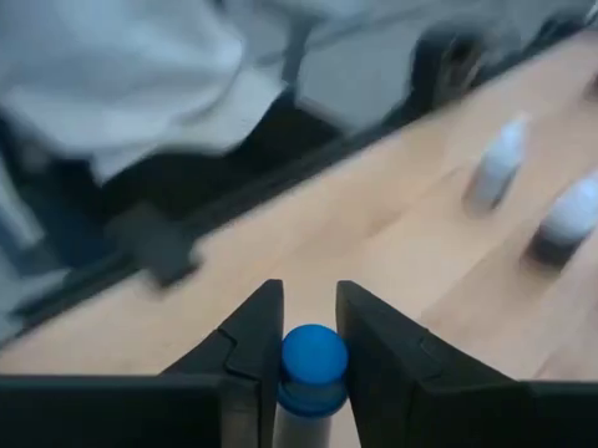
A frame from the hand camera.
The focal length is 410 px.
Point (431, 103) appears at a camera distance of 11.8 inches.
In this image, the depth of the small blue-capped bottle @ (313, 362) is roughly 3.5 inches.
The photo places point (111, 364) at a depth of 6.3 inches.
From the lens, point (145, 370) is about 6.2 inches away.
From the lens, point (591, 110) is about 12.4 inches away.
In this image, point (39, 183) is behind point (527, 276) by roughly 18.8 inches.
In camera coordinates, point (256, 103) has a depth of 25.5 inches.
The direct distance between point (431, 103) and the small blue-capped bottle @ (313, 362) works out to 10.2 inches.
